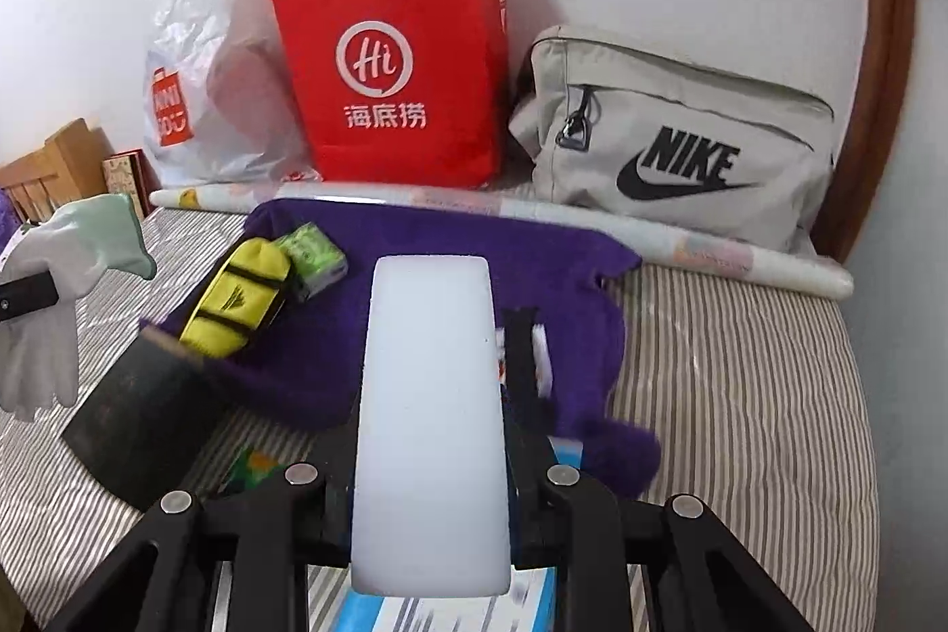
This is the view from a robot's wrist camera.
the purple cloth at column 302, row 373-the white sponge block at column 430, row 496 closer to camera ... The white sponge block
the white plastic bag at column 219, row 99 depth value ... 39.6cm
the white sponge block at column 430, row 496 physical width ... 3.0cm
